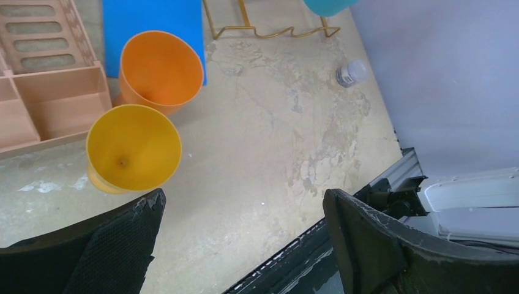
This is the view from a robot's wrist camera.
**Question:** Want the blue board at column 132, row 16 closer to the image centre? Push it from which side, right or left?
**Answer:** left

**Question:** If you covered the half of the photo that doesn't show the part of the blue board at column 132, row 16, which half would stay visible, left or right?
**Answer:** left

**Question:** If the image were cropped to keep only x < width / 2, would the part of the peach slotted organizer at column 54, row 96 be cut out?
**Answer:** no

